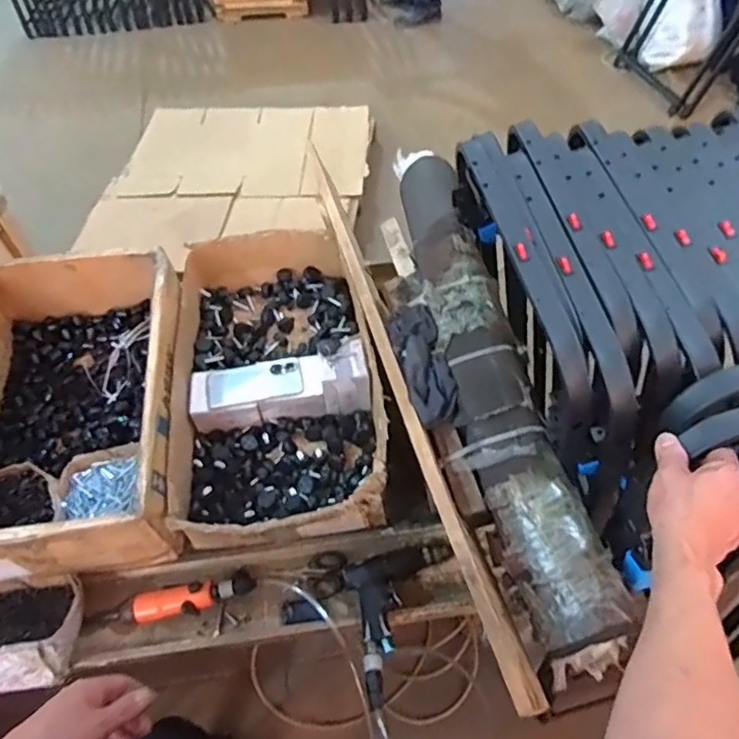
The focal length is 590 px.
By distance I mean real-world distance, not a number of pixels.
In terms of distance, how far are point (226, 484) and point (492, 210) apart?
0.60 metres

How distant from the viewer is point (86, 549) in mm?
826

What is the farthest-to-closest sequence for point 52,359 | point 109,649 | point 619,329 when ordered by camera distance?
point 52,359 → point 109,649 → point 619,329

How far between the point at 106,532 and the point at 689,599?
27.62 inches

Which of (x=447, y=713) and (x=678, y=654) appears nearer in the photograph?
(x=678, y=654)

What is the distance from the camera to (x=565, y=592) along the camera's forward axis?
0.71m

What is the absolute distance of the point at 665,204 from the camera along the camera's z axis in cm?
81.4

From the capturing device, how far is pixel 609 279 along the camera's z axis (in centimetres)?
74.9

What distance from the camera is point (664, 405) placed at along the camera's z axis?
67.7cm

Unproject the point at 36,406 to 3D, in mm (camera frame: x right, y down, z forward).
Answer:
(-608, 67, 1075)

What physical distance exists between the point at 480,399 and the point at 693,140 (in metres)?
0.52

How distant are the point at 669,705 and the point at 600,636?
0.27 metres

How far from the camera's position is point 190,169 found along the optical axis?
96.30 inches

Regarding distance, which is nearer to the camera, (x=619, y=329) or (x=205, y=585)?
(x=619, y=329)

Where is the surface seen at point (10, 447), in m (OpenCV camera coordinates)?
(-0.631, 0.138, 1.034)

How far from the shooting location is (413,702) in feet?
4.67

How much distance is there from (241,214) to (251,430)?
61.28 inches

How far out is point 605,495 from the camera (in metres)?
0.82

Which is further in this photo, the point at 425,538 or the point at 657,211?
the point at 425,538

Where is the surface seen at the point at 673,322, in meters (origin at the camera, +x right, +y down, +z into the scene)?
(0.367, -0.057, 0.710)

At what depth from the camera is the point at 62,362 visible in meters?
1.12

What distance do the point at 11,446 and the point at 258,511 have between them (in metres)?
0.47

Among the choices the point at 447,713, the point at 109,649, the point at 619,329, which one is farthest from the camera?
the point at 447,713
